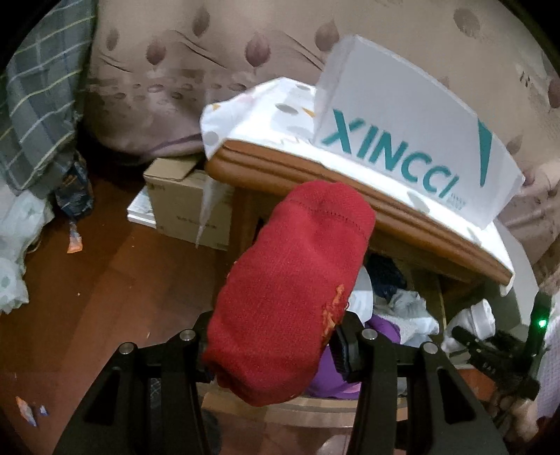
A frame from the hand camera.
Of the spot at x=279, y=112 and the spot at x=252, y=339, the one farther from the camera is the spot at x=279, y=112.
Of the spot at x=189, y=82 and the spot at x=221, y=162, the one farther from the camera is the spot at x=189, y=82.
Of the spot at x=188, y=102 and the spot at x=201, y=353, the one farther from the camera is the spot at x=188, y=102.
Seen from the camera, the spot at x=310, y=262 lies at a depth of 8 centimetres.
